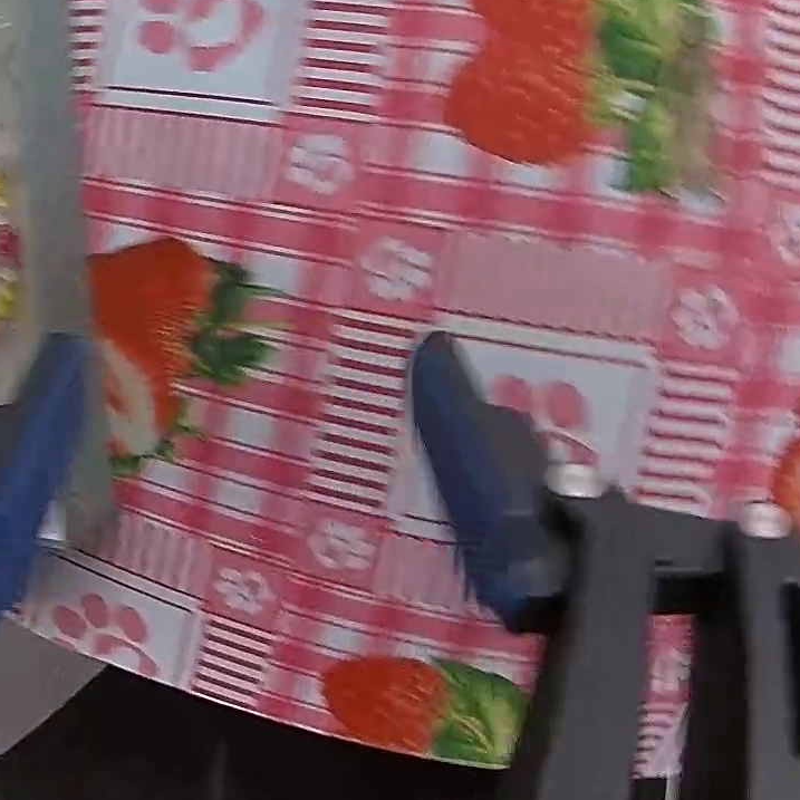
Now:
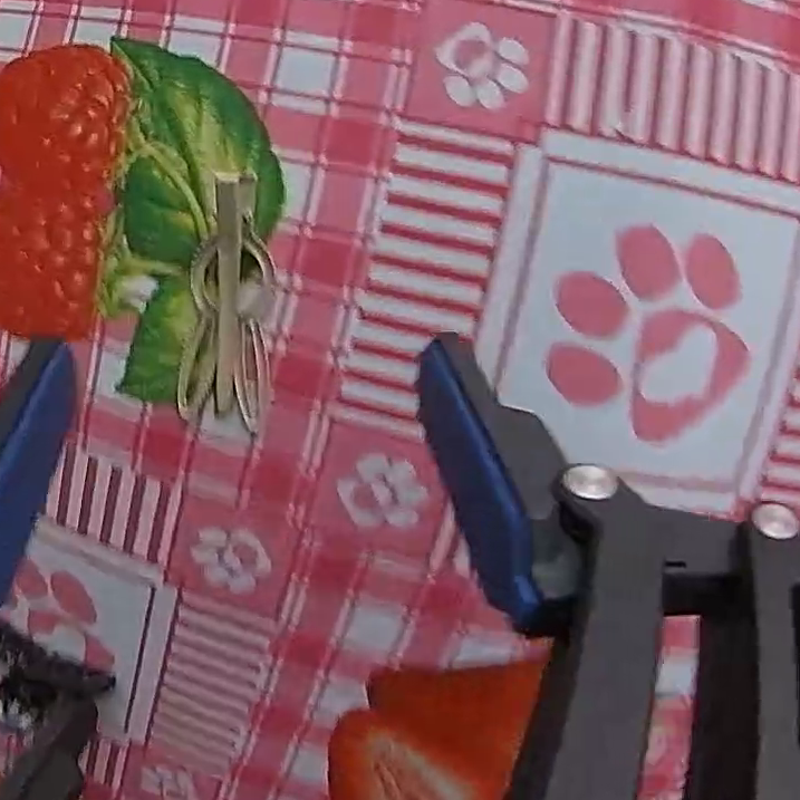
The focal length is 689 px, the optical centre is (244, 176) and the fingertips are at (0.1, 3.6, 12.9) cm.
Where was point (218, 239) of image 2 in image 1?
[677, 61]
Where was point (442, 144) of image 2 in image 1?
out of view
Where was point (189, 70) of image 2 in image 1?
out of view
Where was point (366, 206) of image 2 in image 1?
[761, 33]
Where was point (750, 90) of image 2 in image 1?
out of view
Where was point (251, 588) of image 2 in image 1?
[720, 341]
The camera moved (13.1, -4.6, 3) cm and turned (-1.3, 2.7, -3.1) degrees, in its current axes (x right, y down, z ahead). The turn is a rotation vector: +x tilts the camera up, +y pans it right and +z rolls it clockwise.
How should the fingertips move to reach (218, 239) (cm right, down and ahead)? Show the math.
Match in image 1: (677, 61)
Lens distortion: too large to triangulate
Depth by eye ≈ 15.3 cm
Right of the camera = (x - centre x) × depth / focal length = (218 - 244) × 15.3 / 689 = -0.6 cm
Down from the camera = (y - centre y) × depth / focal length = (239 - 176) × 15.3 / 689 = 1.4 cm
From the fingertips = (right, down, depth) - fingertips = (-0.6, 1.4, 15.3) - (0.1, 3.6, 12.9) = (-0.7, -2.2, 2.4) cm
Would closing now pinch that exact spot? no
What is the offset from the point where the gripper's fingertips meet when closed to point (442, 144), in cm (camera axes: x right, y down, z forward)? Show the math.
Match in image 1: out of view, so can't triangulate
Depth by eye ≈ 14.0 cm
Right of the camera = (x - centre x) × depth / focal length = (442 - 244) × 14.0 / 689 = 4.0 cm
Down from the camera = (y - centre y) × depth / focal length = (144 - 176) × 14.0 / 689 = -0.7 cm
From the fingertips = (right, down, depth) - fingertips = (4.0, -0.7, 14.0) - (0.1, 3.6, 12.9) = (3.9, -4.3, 1.1) cm
Would closing now pinch that exact spot? no
